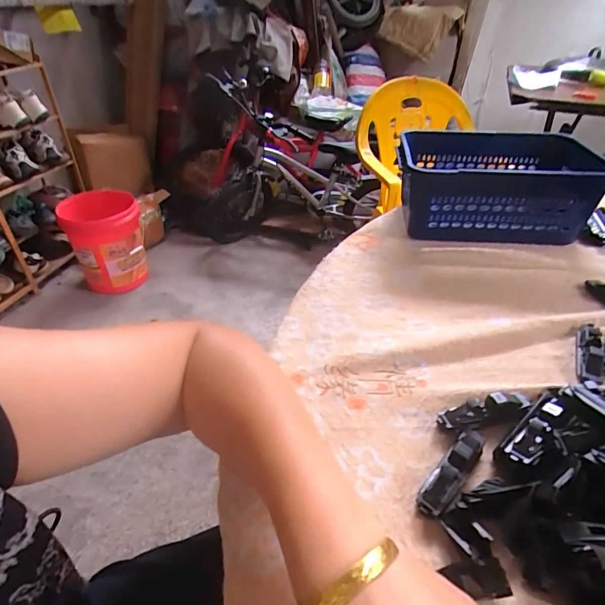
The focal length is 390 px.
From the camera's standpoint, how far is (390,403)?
327 millimetres

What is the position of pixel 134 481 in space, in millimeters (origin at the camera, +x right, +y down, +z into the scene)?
(-447, 476, 1047)

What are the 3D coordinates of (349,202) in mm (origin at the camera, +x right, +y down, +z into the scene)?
(229, -486, 1906)

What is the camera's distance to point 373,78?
8.265 ft

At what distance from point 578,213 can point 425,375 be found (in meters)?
0.333

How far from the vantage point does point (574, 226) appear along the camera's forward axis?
1.680ft

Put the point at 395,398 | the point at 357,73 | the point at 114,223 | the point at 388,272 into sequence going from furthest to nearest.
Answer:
1. the point at 357,73
2. the point at 114,223
3. the point at 388,272
4. the point at 395,398

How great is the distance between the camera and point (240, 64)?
123.5cm

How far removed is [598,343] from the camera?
0.360 metres

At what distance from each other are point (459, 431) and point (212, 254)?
1709mm

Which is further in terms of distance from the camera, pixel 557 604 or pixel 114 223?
pixel 114 223

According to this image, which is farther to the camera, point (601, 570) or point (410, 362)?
point (410, 362)

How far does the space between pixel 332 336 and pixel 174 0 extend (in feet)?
4.308

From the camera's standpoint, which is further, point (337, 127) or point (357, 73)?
point (357, 73)

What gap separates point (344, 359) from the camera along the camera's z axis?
1.190ft

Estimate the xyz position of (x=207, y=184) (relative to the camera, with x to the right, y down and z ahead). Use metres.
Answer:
(-0.443, -0.549, 1.831)

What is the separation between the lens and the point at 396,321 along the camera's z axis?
406mm

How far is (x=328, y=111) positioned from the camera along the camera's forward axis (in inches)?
83.92

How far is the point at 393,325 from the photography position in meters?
0.402

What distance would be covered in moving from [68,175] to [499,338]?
172.5cm

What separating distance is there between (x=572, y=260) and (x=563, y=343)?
171 mm

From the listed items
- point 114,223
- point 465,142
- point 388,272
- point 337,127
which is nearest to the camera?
point 388,272

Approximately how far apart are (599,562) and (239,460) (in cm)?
20.5
